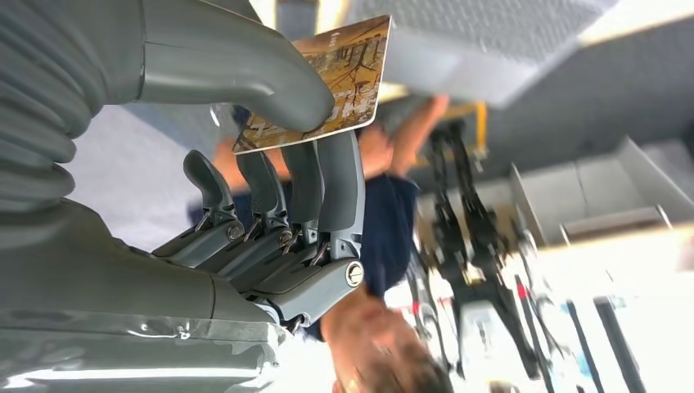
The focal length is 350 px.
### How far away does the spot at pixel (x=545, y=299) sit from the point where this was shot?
1.62 m.

